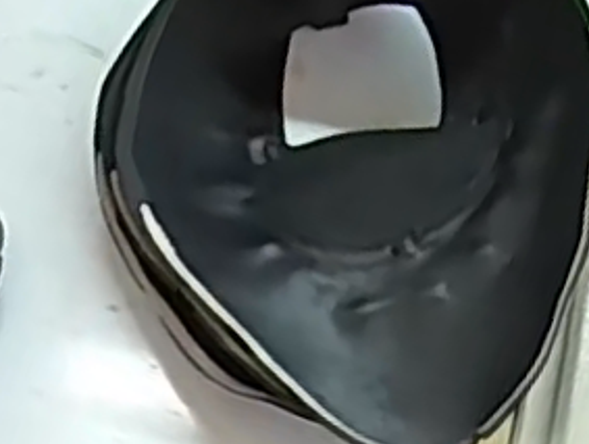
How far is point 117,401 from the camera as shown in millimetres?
412

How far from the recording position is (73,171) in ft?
1.58

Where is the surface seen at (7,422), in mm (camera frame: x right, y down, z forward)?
(-96, 67, 402)

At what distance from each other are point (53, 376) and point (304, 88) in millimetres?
179

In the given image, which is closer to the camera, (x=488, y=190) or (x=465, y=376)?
(x=465, y=376)

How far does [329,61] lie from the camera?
53.7 cm

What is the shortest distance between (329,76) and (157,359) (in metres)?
0.17

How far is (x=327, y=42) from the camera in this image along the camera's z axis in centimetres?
54.3

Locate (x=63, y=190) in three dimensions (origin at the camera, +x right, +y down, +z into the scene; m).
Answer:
(-0.090, -0.012, 0.472)

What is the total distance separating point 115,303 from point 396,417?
0.411ft

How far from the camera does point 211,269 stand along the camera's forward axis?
40.9cm

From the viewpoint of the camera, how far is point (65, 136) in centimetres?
49.6

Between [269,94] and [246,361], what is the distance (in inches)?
6.45

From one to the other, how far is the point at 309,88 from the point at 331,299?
5.89 inches

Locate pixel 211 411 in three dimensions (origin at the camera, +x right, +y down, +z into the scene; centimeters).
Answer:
(-2.9, 6.6, 41.5)

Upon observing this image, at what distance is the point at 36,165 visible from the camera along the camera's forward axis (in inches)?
18.92

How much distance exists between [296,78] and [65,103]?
0.10 metres

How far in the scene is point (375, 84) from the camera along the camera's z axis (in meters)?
0.53

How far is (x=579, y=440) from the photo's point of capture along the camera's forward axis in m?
0.38
